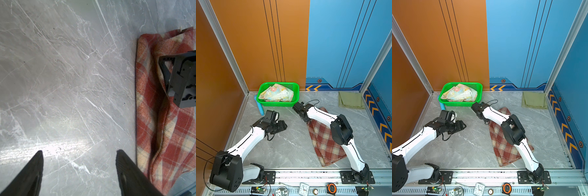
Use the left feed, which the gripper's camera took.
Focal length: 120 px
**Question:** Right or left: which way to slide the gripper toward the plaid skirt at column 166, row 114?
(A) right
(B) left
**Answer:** (A) right

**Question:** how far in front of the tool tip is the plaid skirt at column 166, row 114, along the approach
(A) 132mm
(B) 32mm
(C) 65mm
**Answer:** (A) 132mm

